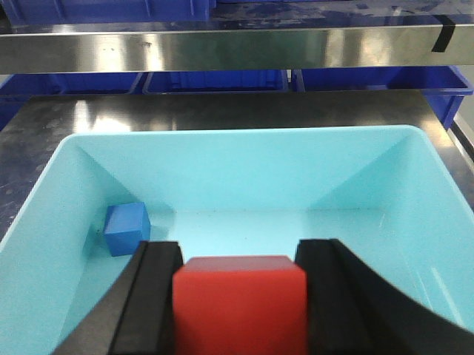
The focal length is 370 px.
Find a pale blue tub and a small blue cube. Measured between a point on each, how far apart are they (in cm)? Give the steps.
Pale blue tub: pixel (244, 158), depth ≈ 34.5 cm
Small blue cube: pixel (127, 228), depth ≈ 33.0 cm
Difference in the image plane ≈ 12.4 cm
Depth difference = 34.5 − 33.0 = 1.5 cm
Straight-line distance = √(difference in the image plane² + depth difference²) = √(12.4² + 1.5²) = 12.5 cm
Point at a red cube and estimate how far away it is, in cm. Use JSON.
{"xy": [241, 306], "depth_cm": 8.8}
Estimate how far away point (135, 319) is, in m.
0.075
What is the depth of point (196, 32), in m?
0.497
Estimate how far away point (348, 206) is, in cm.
38.3
